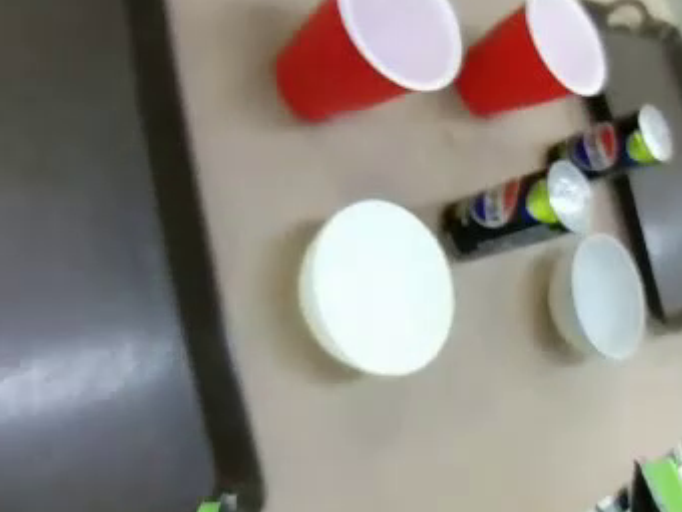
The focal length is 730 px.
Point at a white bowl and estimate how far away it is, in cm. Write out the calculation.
Pixel: (594, 296)
Edges: (597, 233), (597, 354)
Apparent size = 354 - 233 = 121 px
Physical size ≈ 10.8 cm
Distance = focal length · physical size / apparent size = 730 · 10.8 / 121 = 65.2 cm
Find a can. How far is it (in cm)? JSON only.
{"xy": [532, 207], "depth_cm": 50.8}
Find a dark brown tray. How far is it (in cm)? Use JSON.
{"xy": [1, 388], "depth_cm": 33.0}
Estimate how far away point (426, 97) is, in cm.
60.9
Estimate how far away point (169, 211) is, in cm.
41.7
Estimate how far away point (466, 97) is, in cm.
63.4
